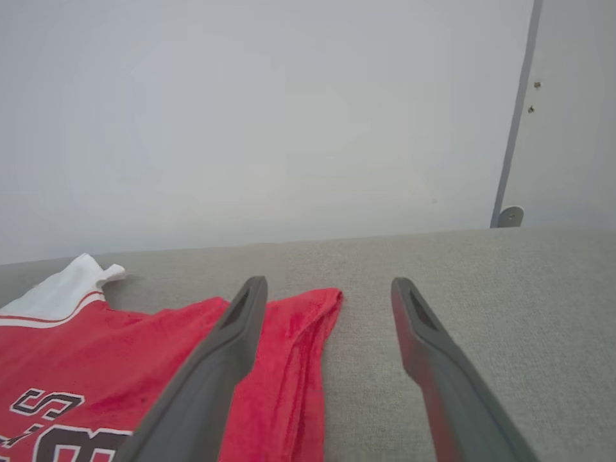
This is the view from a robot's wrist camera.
What depth would a depth sensor at the camera report for point [604, 120]? Measure in mm. Roughly is fine. 502 mm
At what distance from the camera does point [218, 64] appear? Measure in mm. Roughly is fine. 475 mm
Give an estimate of the distance between point [536, 33] and point [393, 19]. Measure in mm. Roughly is fine. 214 mm
